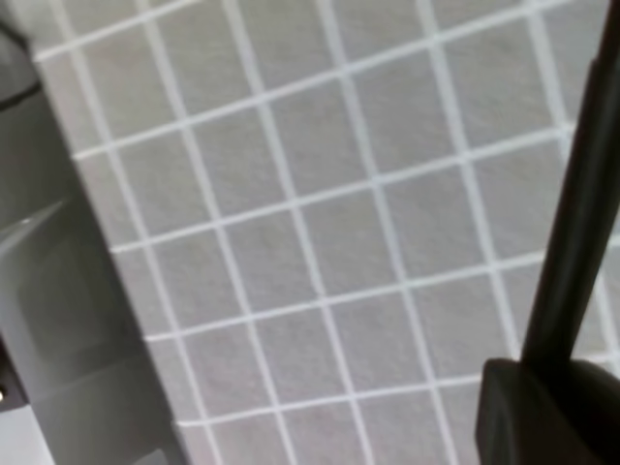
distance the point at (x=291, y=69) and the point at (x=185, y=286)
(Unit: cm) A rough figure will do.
11 cm
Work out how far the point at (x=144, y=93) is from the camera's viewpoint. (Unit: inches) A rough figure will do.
10 in
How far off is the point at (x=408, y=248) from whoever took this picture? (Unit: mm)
252 mm
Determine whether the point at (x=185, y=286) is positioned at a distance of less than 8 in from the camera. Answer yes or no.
no
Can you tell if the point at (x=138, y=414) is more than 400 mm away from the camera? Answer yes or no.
yes
